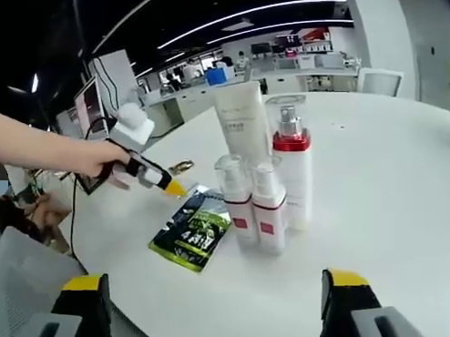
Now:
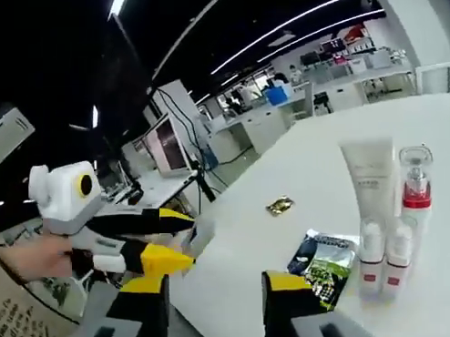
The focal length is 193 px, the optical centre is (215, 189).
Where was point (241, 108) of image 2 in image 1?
[180, 85]
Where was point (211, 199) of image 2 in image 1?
hidden
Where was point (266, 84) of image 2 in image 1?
[211, 65]
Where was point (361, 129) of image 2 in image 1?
hidden
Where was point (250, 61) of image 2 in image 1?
[201, 42]
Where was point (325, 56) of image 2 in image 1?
[278, 49]
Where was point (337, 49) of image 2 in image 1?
[292, 45]
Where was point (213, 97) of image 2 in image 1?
[155, 71]
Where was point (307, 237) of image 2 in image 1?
[197, 192]
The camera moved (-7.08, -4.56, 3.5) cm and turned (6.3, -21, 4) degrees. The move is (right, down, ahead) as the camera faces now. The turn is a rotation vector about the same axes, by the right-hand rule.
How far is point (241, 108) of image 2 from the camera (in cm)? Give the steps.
Same point in image 1: (180, 85)
Lens distortion: too large to triangulate
Depth ~ 441.2 cm
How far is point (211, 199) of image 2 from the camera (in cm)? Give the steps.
Same point in image 1: hidden, so can't triangulate
Depth ~ 91.5 cm
